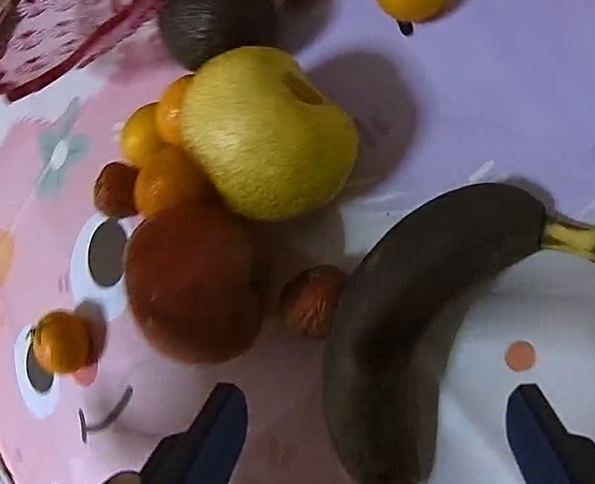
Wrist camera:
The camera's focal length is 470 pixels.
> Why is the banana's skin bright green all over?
The banana's skin isn't green all over; it is mostly black.
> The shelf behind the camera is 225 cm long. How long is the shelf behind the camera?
The shelf behind the camera is 225 cm long.
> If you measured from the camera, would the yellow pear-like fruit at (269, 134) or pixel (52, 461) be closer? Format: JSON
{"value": "yellow pear-like fruit at (269, 134)"}
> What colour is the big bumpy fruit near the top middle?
Yellow
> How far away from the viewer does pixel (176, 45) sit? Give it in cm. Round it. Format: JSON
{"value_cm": 21}
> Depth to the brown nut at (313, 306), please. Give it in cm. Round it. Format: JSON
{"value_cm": 18}
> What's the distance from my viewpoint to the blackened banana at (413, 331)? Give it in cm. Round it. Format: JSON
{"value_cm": 16}
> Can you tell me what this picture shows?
An assortment of fruit and wrinkled brown nut-like items lies on a pastel surface printed with cartoon faces, with dark gripper fingers at the bottom edge.
